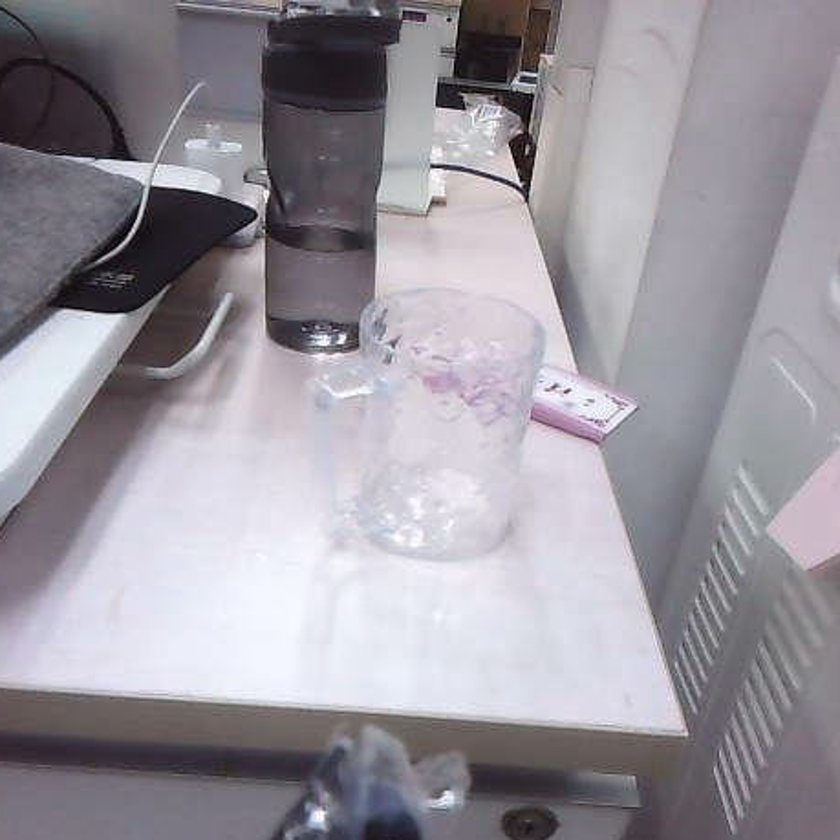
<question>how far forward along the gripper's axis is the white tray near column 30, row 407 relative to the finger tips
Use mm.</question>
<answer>About 241mm.</answer>
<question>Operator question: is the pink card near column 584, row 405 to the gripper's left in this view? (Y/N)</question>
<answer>N</answer>
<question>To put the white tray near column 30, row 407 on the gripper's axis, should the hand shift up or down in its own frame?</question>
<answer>To aim directly at the white tray near column 30, row 407, the end effector must shift, in its own frame, down.</answer>
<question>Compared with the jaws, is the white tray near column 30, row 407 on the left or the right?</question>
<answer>Left, that's it.</answer>
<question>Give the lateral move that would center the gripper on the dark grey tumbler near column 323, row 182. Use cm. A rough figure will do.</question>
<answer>6cm to the left to line up with the dark grey tumbler near column 323, row 182.</answer>
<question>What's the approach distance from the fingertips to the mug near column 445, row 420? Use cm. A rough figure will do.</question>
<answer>24cm forward.</answer>
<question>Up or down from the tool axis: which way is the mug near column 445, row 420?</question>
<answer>In the gripper's own frame, pointing straight at the mug near column 445, row 420 requires the gripper to move down.</answer>
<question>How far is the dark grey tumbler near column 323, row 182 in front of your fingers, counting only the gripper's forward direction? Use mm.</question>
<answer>439mm ahead.</answer>
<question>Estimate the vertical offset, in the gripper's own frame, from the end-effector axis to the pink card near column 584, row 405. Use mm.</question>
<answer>The gripper's vertical error to the pink card near column 584, row 405, expressed in its own frame, is 138mm down.</answer>
